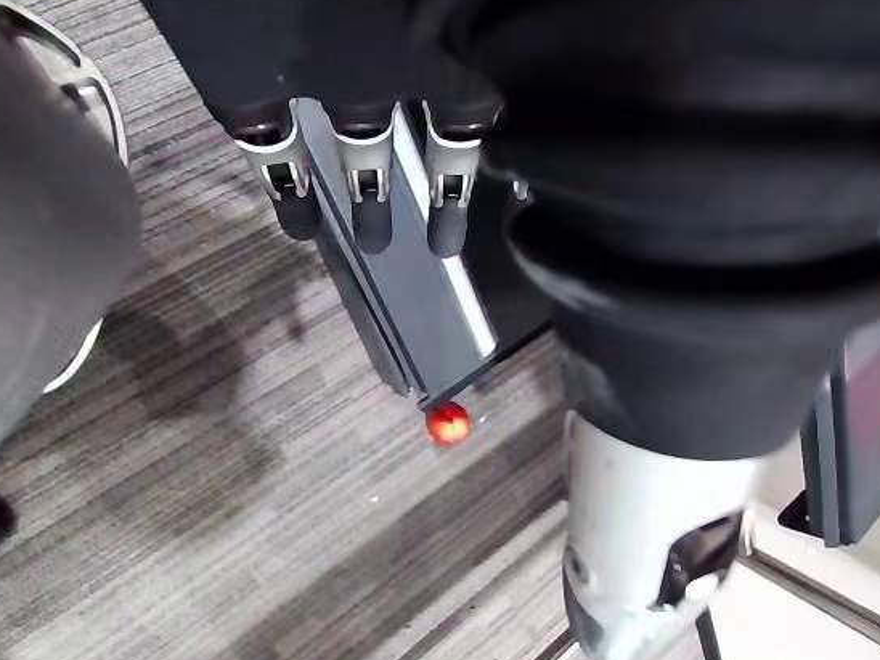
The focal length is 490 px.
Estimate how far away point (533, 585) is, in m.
0.84
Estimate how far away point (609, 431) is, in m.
0.08
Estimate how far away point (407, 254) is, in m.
0.49
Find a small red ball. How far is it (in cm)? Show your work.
Pixel: (448, 426)
Opposite edges: (427, 434), (468, 414)
Span in the image = sqrt((468 - 427)**2 + (434 - 414)**2) = 46 px
Real span ~ 6.2 cm
Distance = focal length * real span / span in the image = 490 * 6.2 / 46 = 66.0 cm
